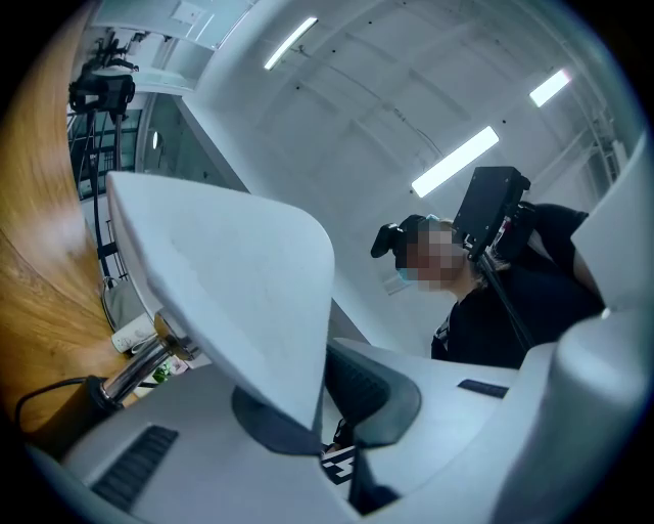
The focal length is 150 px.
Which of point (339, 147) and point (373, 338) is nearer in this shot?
point (373, 338)

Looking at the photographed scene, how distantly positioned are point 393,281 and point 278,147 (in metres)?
3.309

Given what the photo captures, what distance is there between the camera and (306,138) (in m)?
2.361

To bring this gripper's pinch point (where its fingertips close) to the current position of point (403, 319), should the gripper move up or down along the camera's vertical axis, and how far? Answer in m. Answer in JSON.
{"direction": "down", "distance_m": 0.948}

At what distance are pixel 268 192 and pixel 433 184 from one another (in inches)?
72.29

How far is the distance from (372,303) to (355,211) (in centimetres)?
150.5

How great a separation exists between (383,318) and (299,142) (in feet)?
10.970

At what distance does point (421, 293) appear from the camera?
88.35 inches

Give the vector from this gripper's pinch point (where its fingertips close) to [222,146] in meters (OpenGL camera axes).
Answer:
(-1.365, 1.551, -1.396)

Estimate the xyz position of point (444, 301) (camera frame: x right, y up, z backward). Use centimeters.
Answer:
(192.8, -65.3, -213.9)

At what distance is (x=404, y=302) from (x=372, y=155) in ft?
8.031

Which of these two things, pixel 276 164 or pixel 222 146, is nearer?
pixel 222 146

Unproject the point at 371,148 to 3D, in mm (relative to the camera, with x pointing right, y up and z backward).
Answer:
(700, 1762, -2046)

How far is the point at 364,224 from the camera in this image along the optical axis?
2.498 meters

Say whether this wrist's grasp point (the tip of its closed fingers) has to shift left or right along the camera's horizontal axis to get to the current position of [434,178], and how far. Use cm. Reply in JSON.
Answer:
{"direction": "right", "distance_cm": 105.9}

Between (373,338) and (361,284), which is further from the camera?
(361,284)

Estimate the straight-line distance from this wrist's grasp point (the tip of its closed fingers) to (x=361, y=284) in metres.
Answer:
2.153

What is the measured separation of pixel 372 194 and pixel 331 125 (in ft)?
4.653

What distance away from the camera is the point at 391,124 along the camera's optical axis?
1.522 metres

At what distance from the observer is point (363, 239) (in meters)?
2.580

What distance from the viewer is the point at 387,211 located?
2.279m

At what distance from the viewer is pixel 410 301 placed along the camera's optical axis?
2360 millimetres

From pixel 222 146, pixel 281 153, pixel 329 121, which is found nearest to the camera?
pixel 222 146

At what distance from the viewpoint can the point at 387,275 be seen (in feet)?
8.108

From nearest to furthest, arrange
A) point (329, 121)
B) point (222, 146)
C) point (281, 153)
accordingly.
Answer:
point (222, 146) → point (329, 121) → point (281, 153)

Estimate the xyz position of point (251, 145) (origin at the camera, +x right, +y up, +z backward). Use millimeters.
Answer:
(-1240, 1928, -2065)

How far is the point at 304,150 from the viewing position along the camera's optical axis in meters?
2.465
